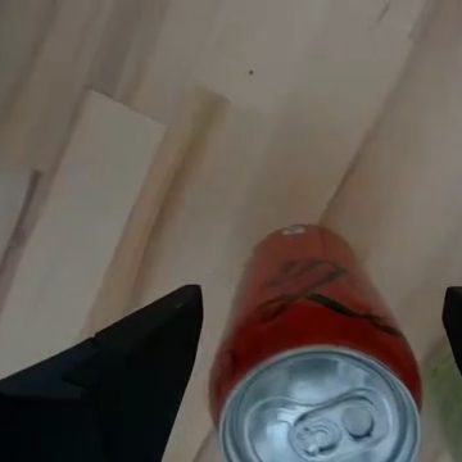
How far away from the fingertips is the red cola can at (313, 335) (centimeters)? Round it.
~1 cm

